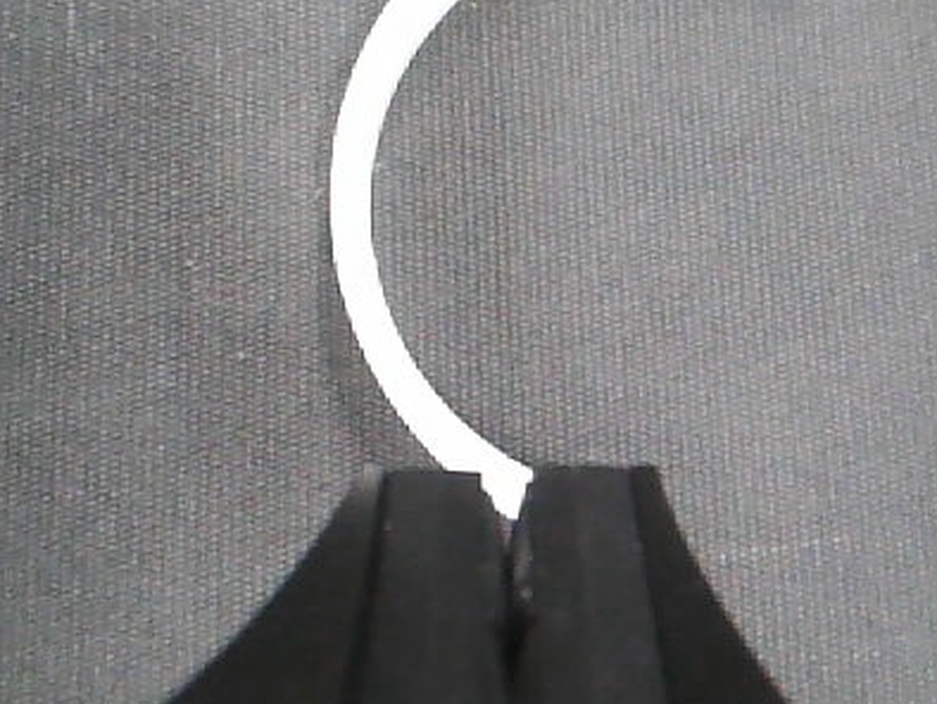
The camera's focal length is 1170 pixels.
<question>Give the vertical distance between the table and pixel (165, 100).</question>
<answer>Roughly 0.0 cm.</answer>
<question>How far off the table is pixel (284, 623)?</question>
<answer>Roughly 18.5 cm.</answer>
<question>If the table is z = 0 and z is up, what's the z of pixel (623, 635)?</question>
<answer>Roughly 18.8 cm.</answer>
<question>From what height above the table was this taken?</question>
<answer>Roughly 27.2 cm.</answer>
